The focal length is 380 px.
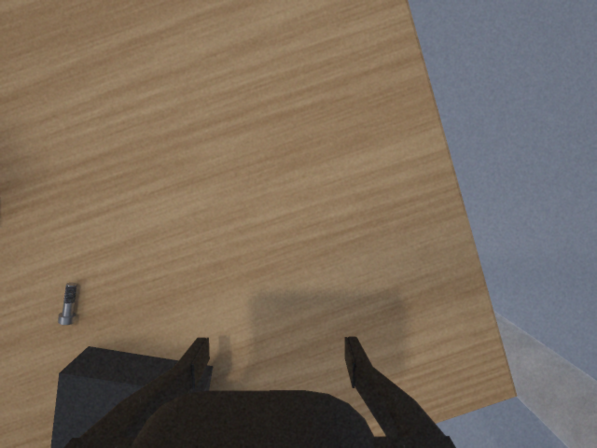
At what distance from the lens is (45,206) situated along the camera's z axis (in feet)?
0.620

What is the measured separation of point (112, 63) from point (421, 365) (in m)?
0.220

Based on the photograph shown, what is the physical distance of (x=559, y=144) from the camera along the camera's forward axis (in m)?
1.082

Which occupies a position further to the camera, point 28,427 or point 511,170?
point 511,170

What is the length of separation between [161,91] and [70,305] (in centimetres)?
11.5

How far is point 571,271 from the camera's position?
3.738 feet

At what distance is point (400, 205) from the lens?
195 millimetres

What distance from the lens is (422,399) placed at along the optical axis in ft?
0.695

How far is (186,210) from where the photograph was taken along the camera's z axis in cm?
19.2

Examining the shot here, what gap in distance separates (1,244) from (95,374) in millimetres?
82

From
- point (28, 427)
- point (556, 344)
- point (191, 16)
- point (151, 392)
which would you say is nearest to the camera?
point (151, 392)

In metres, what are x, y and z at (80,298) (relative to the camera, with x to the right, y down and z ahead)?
(-0.112, 0.038, 0.196)

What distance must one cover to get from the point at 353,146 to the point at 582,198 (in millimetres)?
1216

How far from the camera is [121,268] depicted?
19.5cm

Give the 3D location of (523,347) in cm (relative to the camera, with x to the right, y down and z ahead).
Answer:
(34.7, 19.1, 58.8)

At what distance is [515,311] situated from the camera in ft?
3.778

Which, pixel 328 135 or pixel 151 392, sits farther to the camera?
pixel 328 135

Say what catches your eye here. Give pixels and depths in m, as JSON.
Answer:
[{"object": "box", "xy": [104, 387], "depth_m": 0.174}, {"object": "bolt", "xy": [68, 305], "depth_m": 0.191}]
